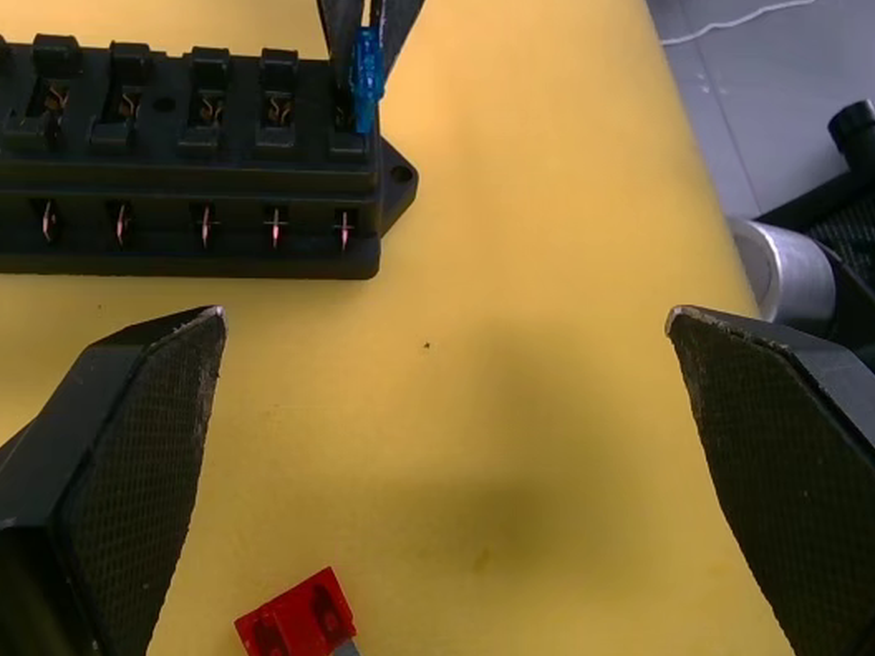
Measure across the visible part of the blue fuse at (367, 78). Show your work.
Real size ≈ 2.1 cm
Edges: (367, 27), (367, 133)
Size in pixels = 133 - 27 = 106 px
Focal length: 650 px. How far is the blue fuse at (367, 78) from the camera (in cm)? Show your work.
Depth = focal length * real size / size in pixels = 650 * 2.1 / 106 = 12.9 cm
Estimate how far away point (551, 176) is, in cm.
17.5
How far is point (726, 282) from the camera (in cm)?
16.2
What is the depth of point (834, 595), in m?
0.064
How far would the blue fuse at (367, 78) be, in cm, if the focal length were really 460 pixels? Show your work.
Depth = focal length * real size / size in pixels = 460 * 2.1 / 106 = 9.1 cm
